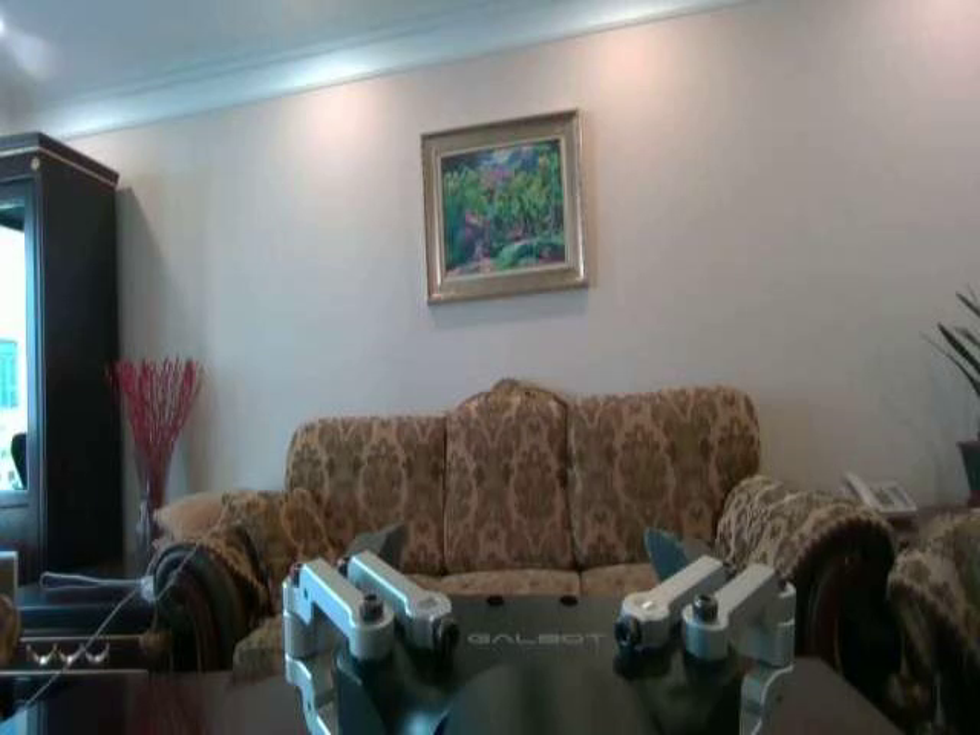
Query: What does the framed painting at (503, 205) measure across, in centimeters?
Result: 77.7 cm
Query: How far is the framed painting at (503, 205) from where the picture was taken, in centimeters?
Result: 244.5 cm
